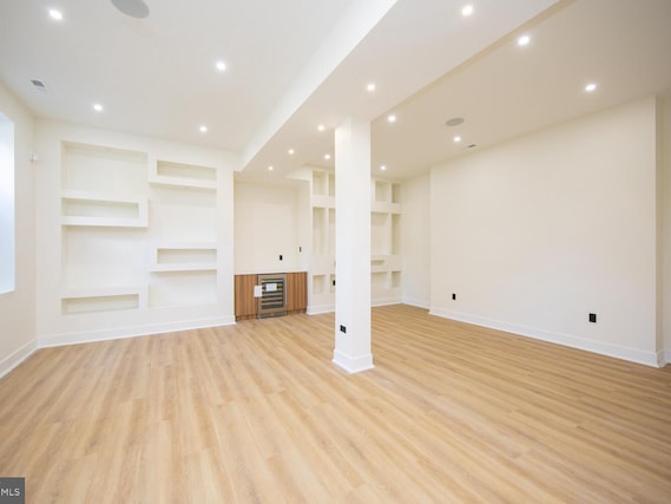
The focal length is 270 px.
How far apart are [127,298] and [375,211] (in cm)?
534

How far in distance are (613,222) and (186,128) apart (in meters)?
6.00

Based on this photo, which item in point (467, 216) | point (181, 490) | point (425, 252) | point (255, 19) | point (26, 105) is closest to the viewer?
point (181, 490)

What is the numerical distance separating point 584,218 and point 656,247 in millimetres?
728

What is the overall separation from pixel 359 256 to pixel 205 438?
6.95 ft

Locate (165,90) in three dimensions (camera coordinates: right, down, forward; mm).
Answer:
(-1994, -1886, 2983)

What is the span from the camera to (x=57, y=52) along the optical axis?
235 centimetres

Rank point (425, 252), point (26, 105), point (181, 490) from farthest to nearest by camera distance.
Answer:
point (425, 252), point (26, 105), point (181, 490)

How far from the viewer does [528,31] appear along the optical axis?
2.24 meters

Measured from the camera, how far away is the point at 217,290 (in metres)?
4.78

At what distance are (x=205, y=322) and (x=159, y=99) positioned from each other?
137 inches

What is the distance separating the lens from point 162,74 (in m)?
2.72

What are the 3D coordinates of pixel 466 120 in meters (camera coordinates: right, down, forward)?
(1.79, -1.82, 3.81)

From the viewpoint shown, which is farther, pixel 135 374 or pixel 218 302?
pixel 218 302

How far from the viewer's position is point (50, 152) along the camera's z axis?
3.52 m

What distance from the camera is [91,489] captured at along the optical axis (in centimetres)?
139

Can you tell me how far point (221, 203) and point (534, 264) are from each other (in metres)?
5.32

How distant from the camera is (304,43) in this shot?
7.86 feet

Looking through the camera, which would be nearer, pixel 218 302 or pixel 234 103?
pixel 234 103

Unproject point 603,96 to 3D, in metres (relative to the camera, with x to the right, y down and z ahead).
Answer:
(3.10, -1.82, 3.30)

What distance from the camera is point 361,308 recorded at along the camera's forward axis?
3.05 metres

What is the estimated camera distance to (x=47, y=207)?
3.51 m

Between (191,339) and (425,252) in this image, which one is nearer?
(191,339)
